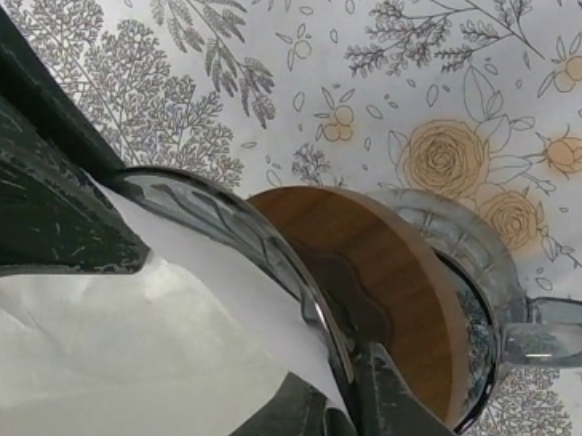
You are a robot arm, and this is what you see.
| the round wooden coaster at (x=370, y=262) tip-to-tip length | 74 mm |
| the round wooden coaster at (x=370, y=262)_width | 31 mm |
